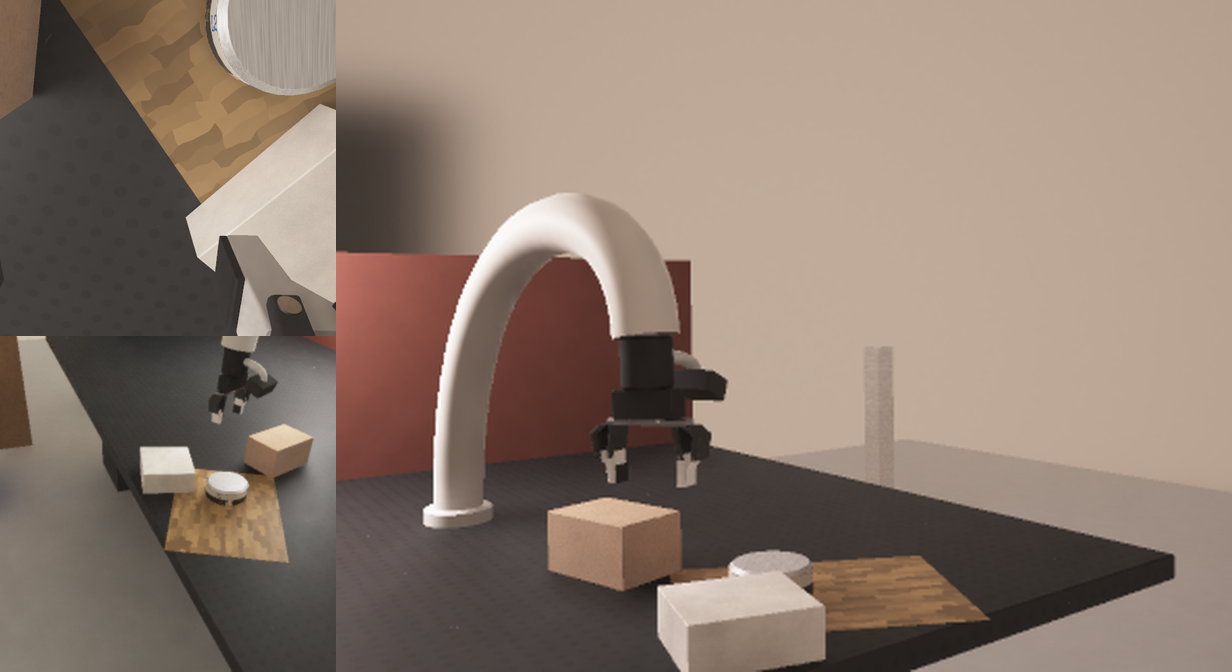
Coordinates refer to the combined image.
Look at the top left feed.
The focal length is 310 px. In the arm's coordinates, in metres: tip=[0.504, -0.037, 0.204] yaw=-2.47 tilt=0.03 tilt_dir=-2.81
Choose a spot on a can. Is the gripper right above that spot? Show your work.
Can: at (287, 33)
Going straight down, the gripper lands at: (120, 135)
Gap right in the picture ≈ 0.084 m
Gap up in the picture ≈ 0.064 m
Picture right, in the arm's axes = (cos(yaw), sin(yaw)) = (cos(-2.47), sin(-2.47)) = (-0.783, -0.622)
Picture up, in the arm's axes = (-sin(yaw), cos(yaw)) = (0.622, -0.783)
Move = gap right × picture right + gap up × picture up = 0.084 × (-0.783, -0.622) + 0.064 × (0.622, -0.783) = (-0.026, -0.102) m
Goal = tip + move = (0.504, -0.037) + (-0.026, -0.102) = (0.478, -0.139) m
Length of the move = √((-0.026)² + (-0.102)²) = 0.105 m
Lined up (within 0.02 m)? 0.105 ≥ 0.02, so no
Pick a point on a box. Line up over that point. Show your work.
Box: at (299, 205)
Going straight down, the gripper lands at: (120, 135)
Gap right in the picture ≈ 0.103 m
Gap up in the picture ≈ -0.027 m
Picture right, in the arm's axes = (cos(yaw), sin(yaw)) = (cos(-2.47), sin(-2.47)) = (-0.783, -0.622)
Picture up, in the arm's axes = (-sin(yaw), cos(yaw)) = (0.622, -0.783)
Move = gap right × picture right + gap up × picture up = 0.103 × (-0.783, -0.622) + (-0.027) × (0.622, -0.783) = (-0.097, -0.043) m
Goal = tip + move = (0.504, -0.037) + (-0.097, -0.043) = (0.407, -0.080) m
Length of the move = √((-0.097)² + (-0.043)²) = 0.106 m
Lined up before the move (within 0.02 m)? 0.106 ≥ 0.02, so no
